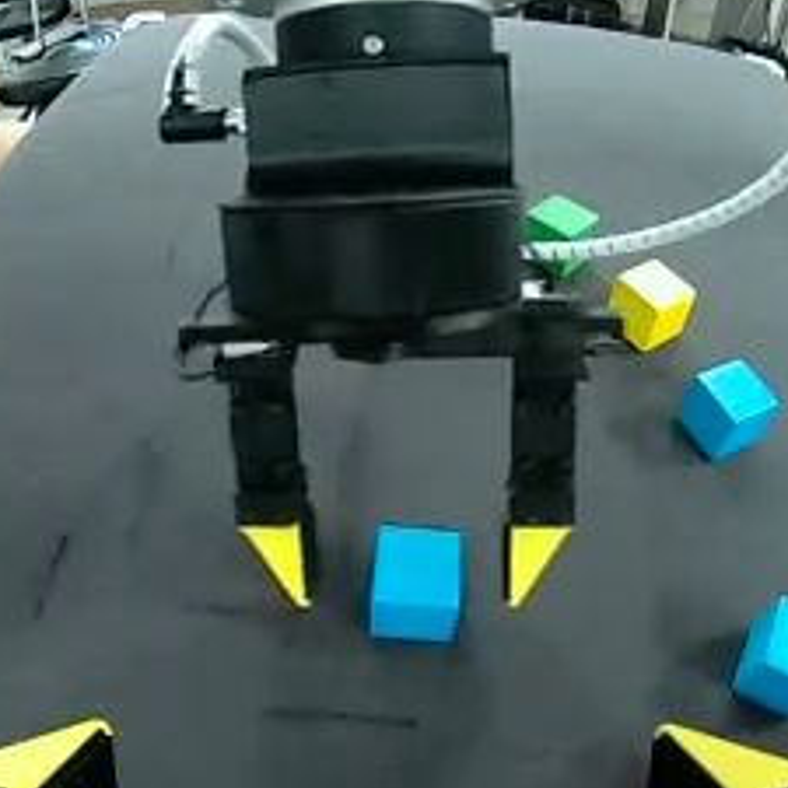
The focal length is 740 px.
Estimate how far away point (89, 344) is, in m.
0.360
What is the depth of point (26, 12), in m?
1.753
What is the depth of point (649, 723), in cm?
24.7
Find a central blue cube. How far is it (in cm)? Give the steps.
Pixel: (422, 583)
Edge pixels: (418, 530), (418, 642)
Size in pixels = 642 − 530 = 112 px
Real size ≈ 4.0 cm
Distance from the camera = focal length × real size ÷ size in pixels = 740 × 4.0 ÷ 112 = 26.4 cm
